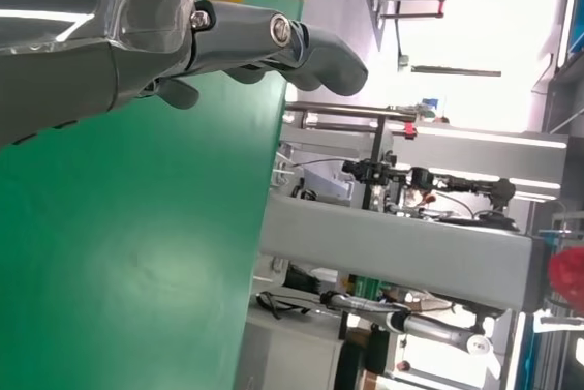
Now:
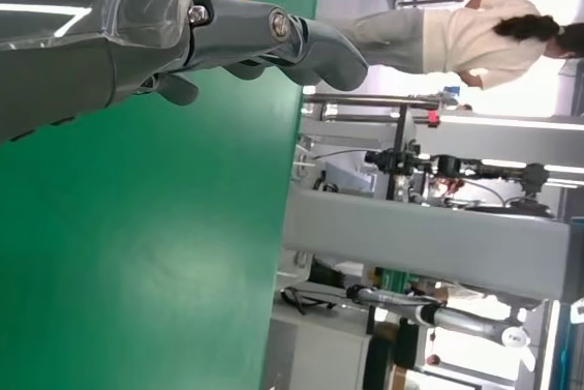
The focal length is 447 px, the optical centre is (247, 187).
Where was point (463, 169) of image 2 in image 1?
[436, 181]
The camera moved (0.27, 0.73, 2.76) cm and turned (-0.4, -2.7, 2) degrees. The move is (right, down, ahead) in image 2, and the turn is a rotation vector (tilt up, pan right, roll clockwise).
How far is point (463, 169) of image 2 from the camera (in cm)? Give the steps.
Match in image 1: (436, 181)
Lens distortion: small
Without the rotation = (436, 181) rotated by (0.4, 2.7, -2) degrees = (461, 171)
Shift in x = 461 - 463 = -2 px, too small to triangulate
Depth by eye ≈ 158.5 cm
